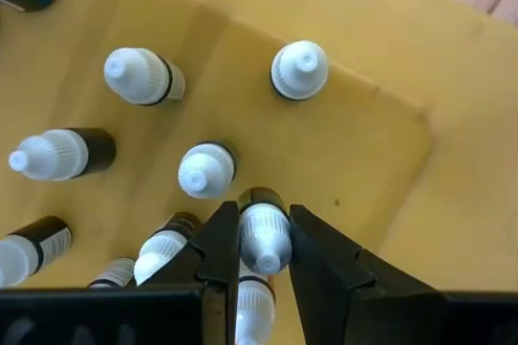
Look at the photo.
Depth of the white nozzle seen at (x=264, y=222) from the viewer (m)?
0.094

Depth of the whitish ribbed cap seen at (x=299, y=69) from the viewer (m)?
0.094

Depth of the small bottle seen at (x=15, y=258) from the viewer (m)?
0.120

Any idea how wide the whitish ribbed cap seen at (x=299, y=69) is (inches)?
0.6

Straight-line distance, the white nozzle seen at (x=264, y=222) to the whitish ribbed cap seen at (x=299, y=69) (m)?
0.043

